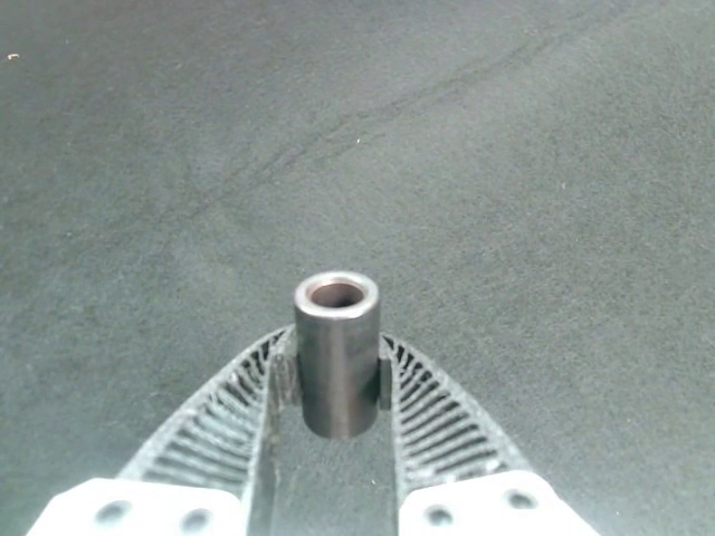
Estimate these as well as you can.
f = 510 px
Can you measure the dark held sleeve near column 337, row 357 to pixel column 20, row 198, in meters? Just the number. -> 0.191
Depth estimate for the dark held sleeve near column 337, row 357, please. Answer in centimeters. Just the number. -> 10.9
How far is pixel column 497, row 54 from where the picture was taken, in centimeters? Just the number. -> 28.2
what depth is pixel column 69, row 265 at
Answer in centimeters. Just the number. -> 20.8
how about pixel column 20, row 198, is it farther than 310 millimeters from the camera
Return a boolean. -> False
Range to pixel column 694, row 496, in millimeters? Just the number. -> 168
